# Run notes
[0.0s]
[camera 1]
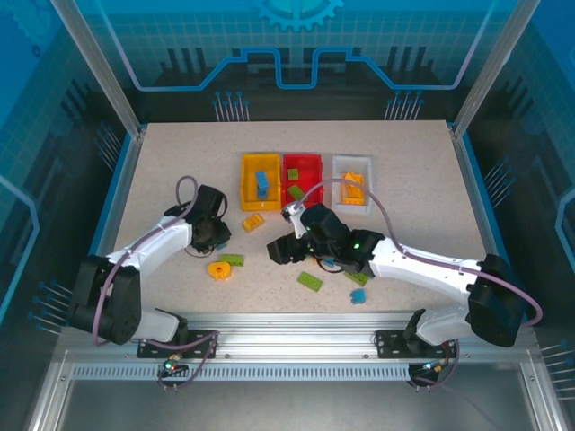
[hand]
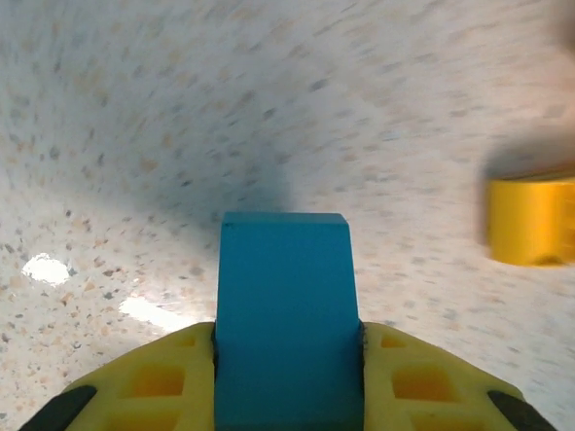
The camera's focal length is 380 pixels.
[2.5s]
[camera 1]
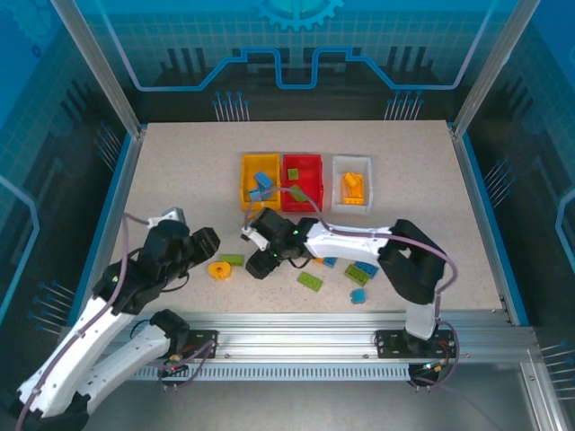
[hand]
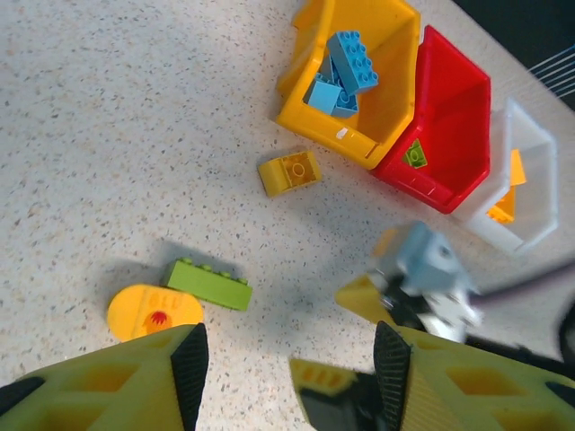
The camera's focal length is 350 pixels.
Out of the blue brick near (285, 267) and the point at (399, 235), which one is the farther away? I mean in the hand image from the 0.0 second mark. The point at (399, 235), I'd say.
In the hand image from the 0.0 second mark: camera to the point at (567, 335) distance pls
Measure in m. Roughly 0.173 metres.
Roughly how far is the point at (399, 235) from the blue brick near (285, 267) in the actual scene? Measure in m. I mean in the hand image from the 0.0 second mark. It's about 0.072 metres.
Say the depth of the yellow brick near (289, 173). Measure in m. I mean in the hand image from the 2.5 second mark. Estimated at 0.328 metres.
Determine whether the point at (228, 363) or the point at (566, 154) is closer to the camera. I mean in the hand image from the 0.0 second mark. The point at (228, 363), I think.
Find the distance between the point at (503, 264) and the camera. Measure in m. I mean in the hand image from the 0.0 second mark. Somewhere near 0.158 metres.
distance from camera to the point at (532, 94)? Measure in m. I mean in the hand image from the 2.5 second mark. Approximately 0.671 metres.
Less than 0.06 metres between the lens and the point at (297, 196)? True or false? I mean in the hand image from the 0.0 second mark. false
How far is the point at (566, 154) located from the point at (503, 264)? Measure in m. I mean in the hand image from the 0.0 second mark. The distance is about 0.051 metres.
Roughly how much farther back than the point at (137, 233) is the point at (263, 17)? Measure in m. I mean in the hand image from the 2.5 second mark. Looks like 0.104 metres.
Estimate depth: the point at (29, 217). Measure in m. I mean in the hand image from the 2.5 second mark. About 0.237 metres.
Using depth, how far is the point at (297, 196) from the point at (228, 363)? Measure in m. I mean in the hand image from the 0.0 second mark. approx 0.069 metres
